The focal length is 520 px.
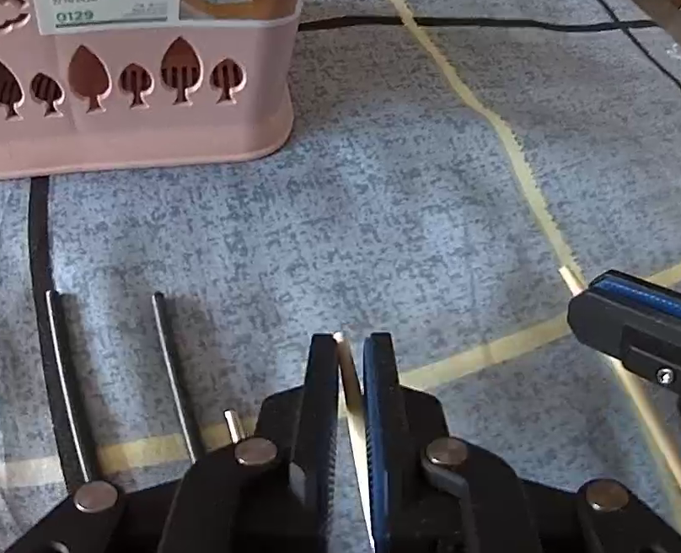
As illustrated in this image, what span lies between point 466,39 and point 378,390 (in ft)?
0.62

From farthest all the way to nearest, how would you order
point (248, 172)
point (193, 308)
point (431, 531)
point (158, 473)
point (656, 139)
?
point (656, 139) → point (248, 172) → point (193, 308) → point (158, 473) → point (431, 531)

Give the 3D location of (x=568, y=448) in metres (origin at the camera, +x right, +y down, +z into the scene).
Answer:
(0.068, 0.054, 0.141)

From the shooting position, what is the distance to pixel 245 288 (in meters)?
0.14

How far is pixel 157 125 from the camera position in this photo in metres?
0.15

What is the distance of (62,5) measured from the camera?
0.10 m

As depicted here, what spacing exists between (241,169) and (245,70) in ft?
0.11

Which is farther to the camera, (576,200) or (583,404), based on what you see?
(576,200)

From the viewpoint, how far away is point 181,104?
0.476ft

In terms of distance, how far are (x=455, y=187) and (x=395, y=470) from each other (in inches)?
4.68

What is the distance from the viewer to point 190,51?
0.13 meters

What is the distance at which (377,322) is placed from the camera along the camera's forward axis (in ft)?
0.49

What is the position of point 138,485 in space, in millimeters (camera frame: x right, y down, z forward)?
(-50, 53, 115)

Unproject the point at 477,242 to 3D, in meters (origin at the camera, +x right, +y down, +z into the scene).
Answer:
(0.045, -0.011, 0.167)

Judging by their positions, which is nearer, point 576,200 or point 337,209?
point 337,209

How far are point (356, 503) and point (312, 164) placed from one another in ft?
0.35

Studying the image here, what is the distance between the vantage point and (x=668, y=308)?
0.12 metres

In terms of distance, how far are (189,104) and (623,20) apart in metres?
0.29

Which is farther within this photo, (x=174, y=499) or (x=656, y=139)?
(x=656, y=139)

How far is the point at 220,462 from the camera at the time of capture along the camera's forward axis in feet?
0.26

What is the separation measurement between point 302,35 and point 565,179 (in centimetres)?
12.3

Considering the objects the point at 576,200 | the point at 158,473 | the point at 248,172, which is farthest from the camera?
the point at 576,200

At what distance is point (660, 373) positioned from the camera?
0.12m
